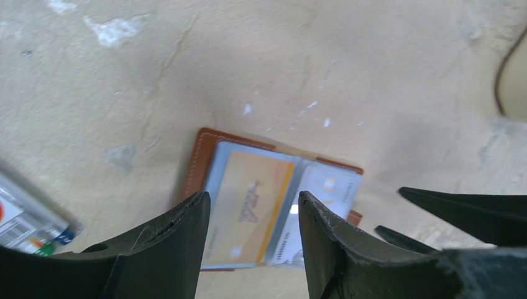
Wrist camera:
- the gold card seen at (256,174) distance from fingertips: 4.4 cm.
